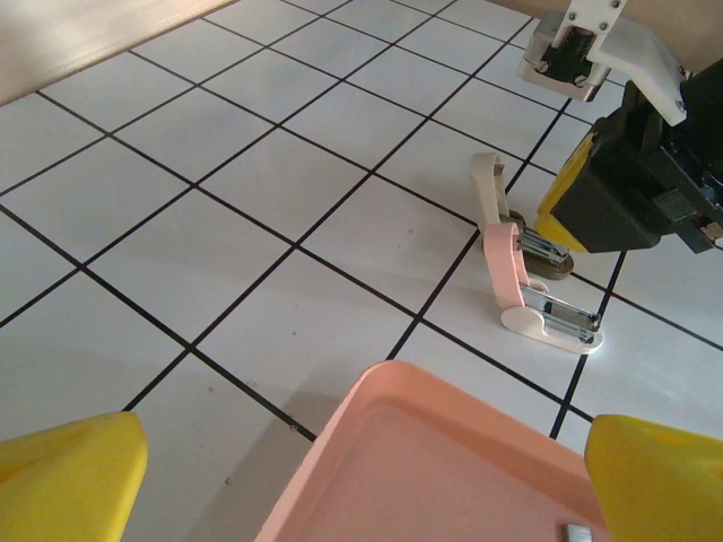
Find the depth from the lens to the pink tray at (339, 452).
0.230 m
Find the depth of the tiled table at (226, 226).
0.323 m
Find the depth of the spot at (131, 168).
0.351 m
